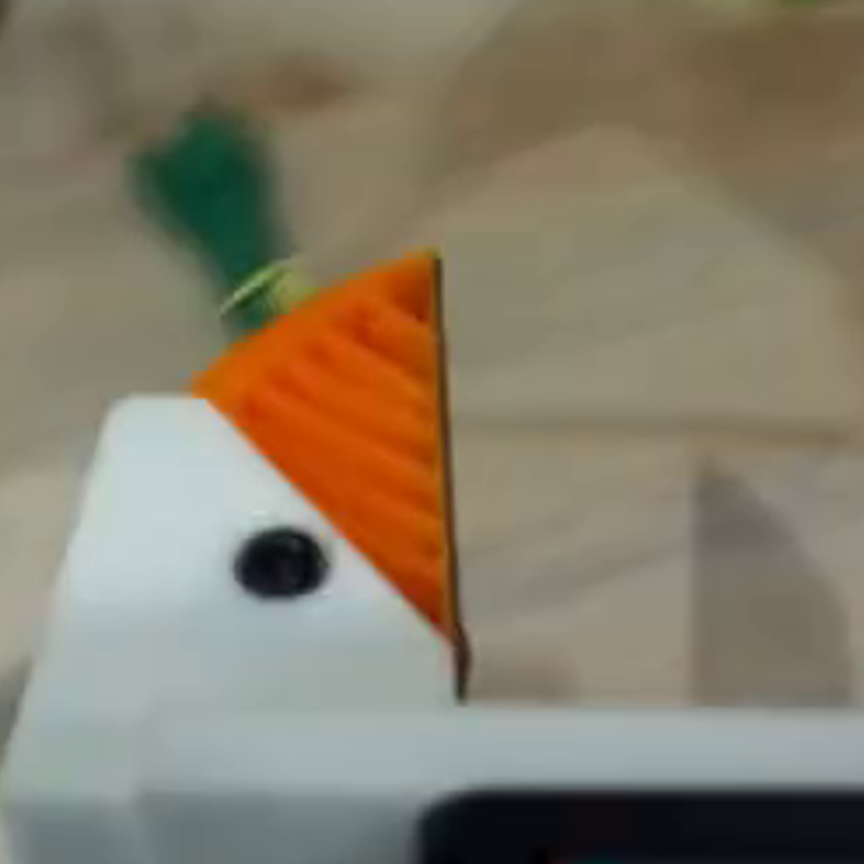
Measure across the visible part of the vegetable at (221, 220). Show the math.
Real size ~ 3.1 cm
Opposite edges: (182, 246), (273, 187)
Size in pixels = sqrt((273 - 182)**2 + (246 - 187)**2) = 108 px
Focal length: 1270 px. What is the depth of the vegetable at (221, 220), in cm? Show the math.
Distance from the camera = focal length * real size / size in pixels = 1270 * 3.1 / 108 = 36.5 cm
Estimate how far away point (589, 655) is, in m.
0.342
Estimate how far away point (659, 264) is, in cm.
37.8
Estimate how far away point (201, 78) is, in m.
0.373
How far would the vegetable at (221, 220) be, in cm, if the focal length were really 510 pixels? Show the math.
Distance from the camera = focal length * real size / size in pixels = 510 * 3.1 / 108 = 14.6 cm
